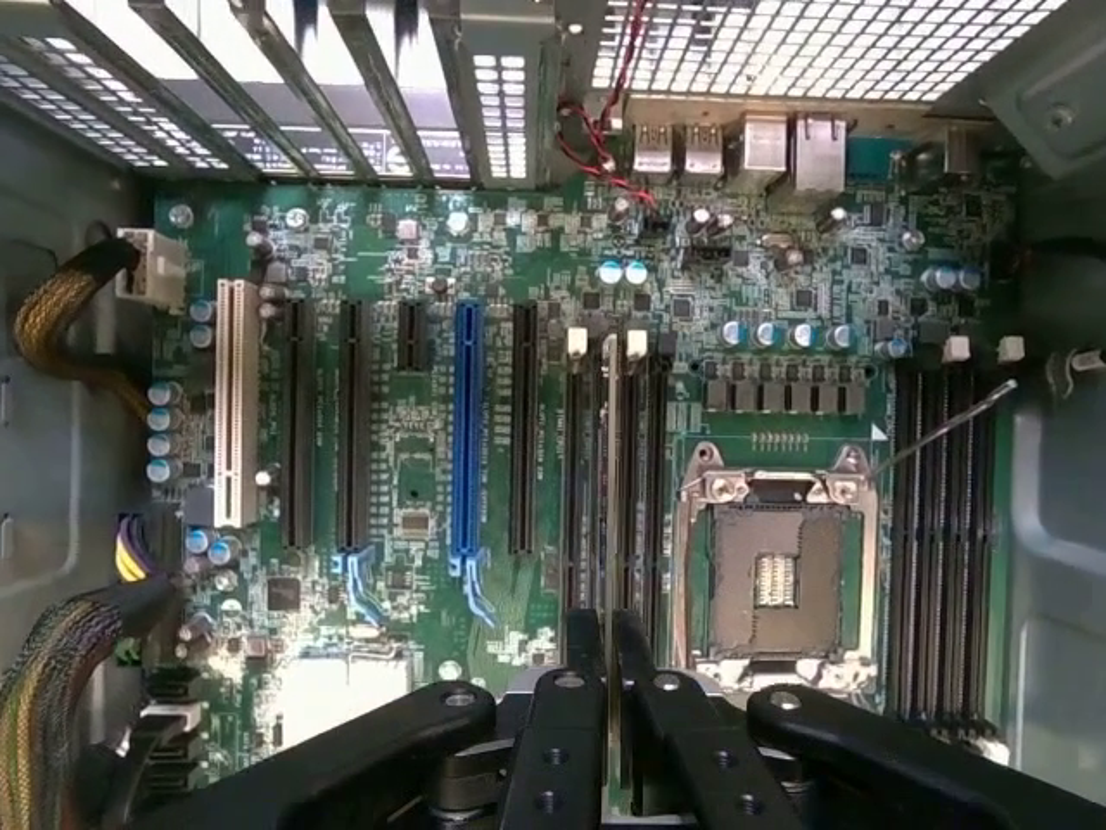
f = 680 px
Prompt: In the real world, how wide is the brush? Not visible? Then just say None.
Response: None

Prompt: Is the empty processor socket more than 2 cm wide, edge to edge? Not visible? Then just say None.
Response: yes

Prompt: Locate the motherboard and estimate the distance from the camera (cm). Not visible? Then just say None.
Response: [413, 500], 25.1 cm

